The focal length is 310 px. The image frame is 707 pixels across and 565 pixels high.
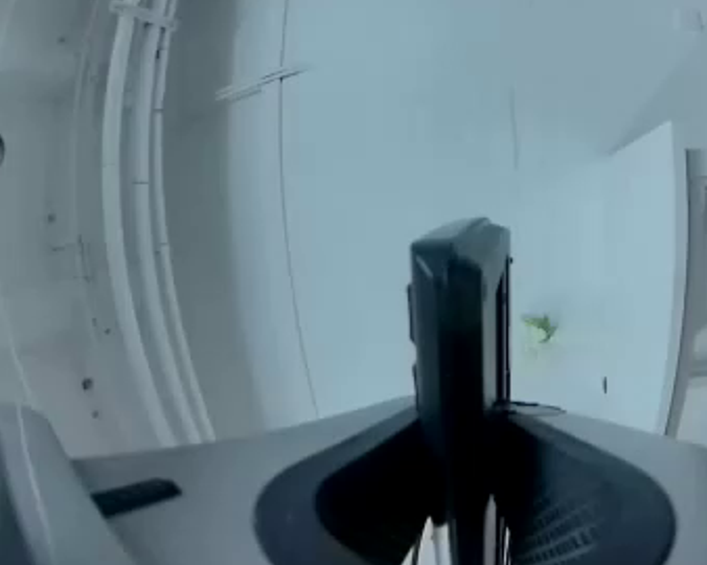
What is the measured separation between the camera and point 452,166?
41.81 inches

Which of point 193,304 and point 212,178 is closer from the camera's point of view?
point 212,178

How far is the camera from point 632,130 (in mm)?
685

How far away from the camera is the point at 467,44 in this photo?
0.905m

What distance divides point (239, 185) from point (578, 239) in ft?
5.315

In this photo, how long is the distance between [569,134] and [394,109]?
676 millimetres

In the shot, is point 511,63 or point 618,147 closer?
point 618,147

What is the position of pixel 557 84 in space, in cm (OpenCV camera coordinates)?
(64.9, -67.6, 78.1)

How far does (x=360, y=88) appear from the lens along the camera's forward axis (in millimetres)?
1177

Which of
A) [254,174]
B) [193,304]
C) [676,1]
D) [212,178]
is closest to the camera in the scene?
[676,1]

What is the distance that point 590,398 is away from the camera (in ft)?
3.301

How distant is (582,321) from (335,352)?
112.7 cm

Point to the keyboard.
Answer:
(459, 333)

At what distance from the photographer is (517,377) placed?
3.773 feet

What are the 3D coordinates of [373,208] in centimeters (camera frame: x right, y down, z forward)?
(7.3, -30.0, 128.3)

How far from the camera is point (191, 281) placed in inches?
83.83

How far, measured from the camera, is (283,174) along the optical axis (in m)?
1.491

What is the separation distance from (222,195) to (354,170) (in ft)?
2.860
